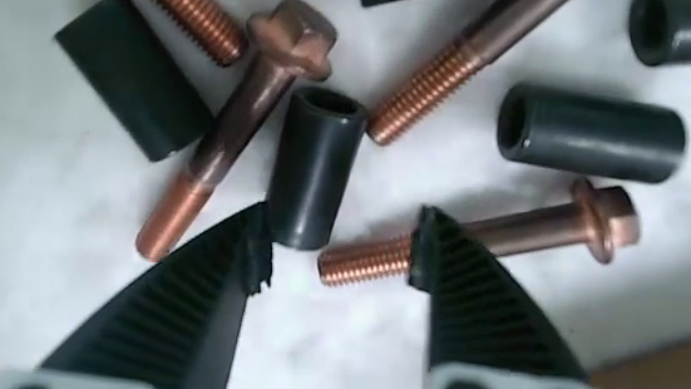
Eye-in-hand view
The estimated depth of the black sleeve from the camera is 127 mm.
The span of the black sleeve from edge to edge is 17 mm.
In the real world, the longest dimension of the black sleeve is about 38 mm.
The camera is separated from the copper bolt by 136 mm.
